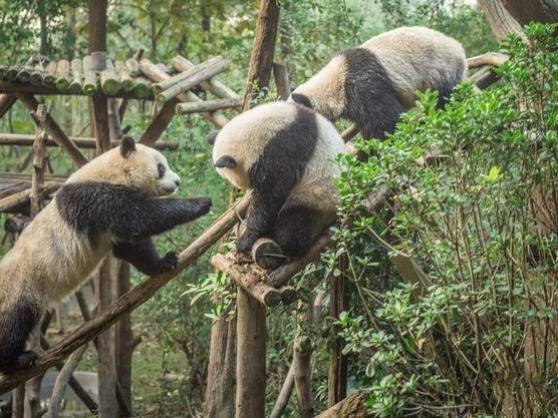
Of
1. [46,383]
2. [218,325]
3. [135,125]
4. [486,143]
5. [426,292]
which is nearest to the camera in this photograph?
[486,143]

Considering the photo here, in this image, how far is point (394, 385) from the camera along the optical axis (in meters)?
3.64

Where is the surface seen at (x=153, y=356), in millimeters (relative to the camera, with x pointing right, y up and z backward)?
(-1860, -2178, -11521)

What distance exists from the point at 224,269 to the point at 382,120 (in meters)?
1.74

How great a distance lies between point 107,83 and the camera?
664cm

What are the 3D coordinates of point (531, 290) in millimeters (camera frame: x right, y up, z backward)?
(1163, -375, -3630)

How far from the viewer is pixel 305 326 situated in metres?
4.93

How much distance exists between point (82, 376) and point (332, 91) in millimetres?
6468

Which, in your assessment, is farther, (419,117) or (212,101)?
(212,101)

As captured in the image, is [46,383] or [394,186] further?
[46,383]

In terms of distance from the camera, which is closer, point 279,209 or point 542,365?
point 542,365

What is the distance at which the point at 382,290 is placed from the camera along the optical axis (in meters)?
5.03

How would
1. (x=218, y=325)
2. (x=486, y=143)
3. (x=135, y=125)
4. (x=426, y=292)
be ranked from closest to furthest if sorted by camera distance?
(x=486, y=143) < (x=426, y=292) < (x=218, y=325) < (x=135, y=125)

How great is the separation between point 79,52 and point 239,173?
7.35m

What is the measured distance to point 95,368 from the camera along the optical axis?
443 inches

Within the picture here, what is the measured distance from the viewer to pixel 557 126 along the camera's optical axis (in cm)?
407

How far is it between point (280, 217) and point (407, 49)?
2.00 m

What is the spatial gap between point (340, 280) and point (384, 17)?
5255 mm

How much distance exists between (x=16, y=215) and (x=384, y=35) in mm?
4262

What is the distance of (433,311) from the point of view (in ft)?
11.6

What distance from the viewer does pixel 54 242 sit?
15.0ft

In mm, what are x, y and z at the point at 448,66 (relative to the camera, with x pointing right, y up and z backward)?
(1278, 1077, -5940)

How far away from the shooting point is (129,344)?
812cm
